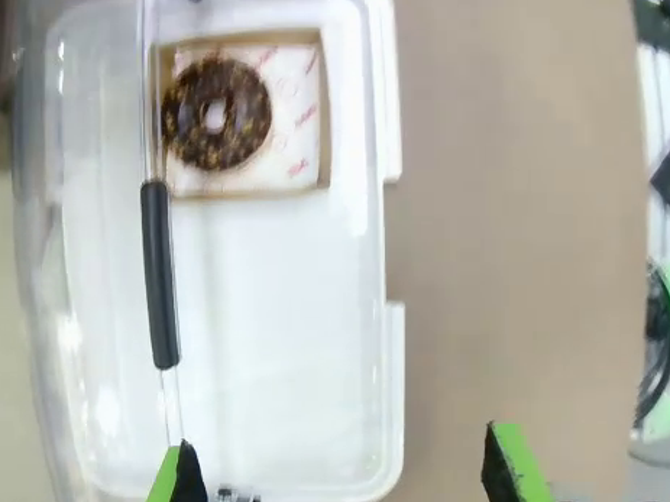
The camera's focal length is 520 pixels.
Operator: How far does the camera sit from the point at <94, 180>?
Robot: I'd estimate 42.4 cm.
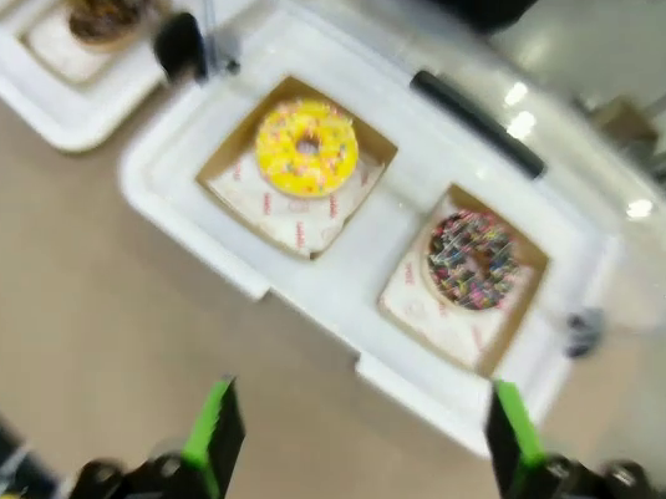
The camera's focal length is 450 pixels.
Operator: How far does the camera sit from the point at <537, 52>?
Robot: I'd estimate 170.7 cm.
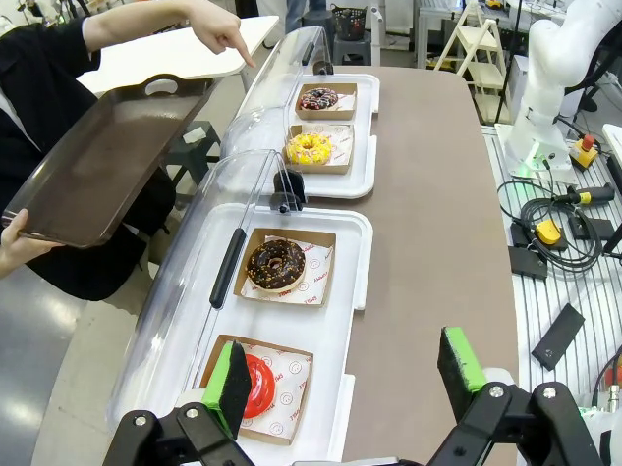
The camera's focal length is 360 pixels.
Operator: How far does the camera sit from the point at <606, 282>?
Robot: I'd estimate 63.3 cm.
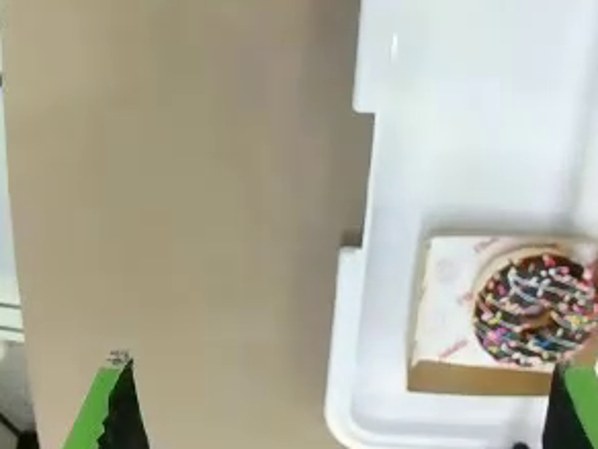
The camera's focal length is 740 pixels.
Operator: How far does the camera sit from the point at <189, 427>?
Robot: I'd estimate 60.9 cm.
